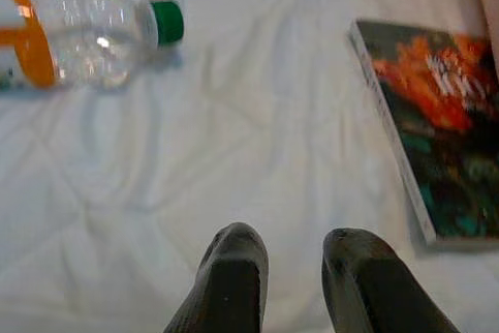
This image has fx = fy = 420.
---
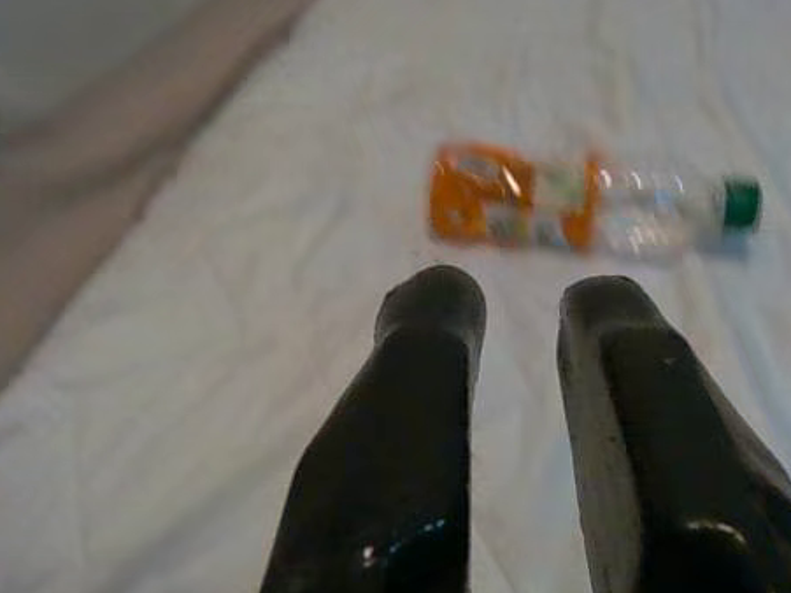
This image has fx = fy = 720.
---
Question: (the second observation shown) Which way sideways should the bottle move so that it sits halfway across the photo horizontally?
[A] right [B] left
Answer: B

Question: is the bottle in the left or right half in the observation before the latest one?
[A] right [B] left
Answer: B

